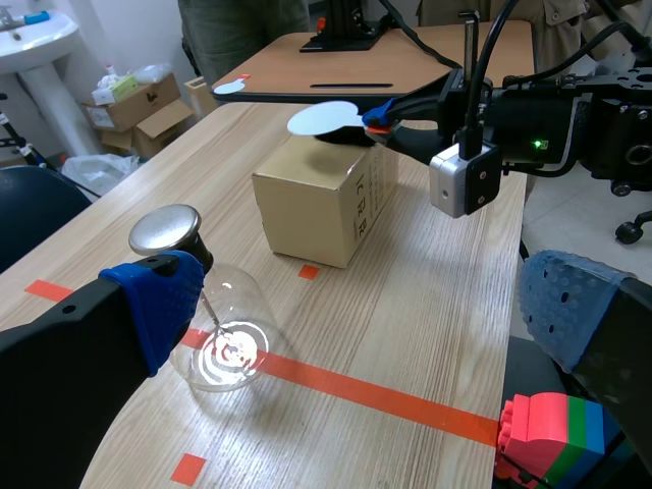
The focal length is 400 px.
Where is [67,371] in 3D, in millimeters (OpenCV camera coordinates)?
(-46, 21, 69)

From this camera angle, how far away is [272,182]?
0.40 meters

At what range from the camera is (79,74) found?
210.4cm

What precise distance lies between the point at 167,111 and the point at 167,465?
222.8 cm

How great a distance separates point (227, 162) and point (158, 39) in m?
2.05

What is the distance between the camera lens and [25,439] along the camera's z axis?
0.06 metres

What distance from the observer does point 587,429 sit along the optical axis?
241 mm

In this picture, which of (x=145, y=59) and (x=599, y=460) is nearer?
(x=599, y=460)

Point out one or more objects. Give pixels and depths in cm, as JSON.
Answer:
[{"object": "flask", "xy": [219, 330], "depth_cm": 30.8}]

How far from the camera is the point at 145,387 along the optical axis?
0.35 metres

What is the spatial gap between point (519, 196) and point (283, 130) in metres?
0.41

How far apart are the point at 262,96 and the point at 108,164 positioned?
1506 millimetres

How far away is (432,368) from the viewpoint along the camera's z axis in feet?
1.10

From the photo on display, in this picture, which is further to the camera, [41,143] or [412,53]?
[41,143]

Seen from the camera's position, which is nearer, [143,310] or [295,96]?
[143,310]

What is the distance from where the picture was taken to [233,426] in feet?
1.05

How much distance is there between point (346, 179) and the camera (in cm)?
37.8

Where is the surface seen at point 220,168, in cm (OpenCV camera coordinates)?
(-17.1, -13.3, 63.1)
